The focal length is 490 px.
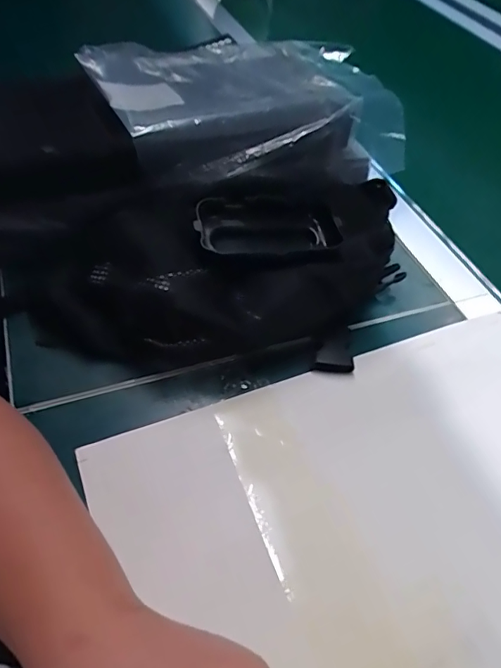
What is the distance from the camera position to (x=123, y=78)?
1.390 ft

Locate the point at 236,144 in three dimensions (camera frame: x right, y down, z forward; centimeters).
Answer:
(-1.2, -15.4, 40.2)

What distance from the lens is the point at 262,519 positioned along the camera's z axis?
0.950 ft

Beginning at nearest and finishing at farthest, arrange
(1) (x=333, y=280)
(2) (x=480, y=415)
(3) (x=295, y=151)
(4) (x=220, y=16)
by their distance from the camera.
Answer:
(2) (x=480, y=415)
(1) (x=333, y=280)
(3) (x=295, y=151)
(4) (x=220, y=16)

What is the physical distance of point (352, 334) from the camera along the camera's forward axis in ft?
1.257

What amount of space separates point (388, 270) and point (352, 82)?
0.578 feet

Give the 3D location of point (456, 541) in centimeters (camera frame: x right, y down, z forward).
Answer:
(12.1, 12.2, 29.1)

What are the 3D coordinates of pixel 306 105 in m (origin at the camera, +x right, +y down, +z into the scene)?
(0.047, -0.193, 0.416)

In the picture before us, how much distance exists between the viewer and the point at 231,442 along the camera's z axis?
318mm

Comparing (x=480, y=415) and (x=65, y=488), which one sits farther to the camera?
(x=480, y=415)

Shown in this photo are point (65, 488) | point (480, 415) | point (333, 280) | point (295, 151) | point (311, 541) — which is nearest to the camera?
point (65, 488)

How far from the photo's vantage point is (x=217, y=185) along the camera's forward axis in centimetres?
40.9

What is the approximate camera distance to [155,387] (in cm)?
34.3

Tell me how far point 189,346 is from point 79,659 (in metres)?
0.207

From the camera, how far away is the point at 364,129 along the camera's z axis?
1.429 feet

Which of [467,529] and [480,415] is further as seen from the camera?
[480,415]

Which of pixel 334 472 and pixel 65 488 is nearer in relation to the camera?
pixel 65 488

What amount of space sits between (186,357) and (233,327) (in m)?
0.040

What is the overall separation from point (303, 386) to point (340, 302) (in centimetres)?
7.6

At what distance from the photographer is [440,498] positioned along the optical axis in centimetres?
30.5

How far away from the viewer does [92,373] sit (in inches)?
13.82

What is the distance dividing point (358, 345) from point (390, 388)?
0.147ft

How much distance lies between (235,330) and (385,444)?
0.419ft
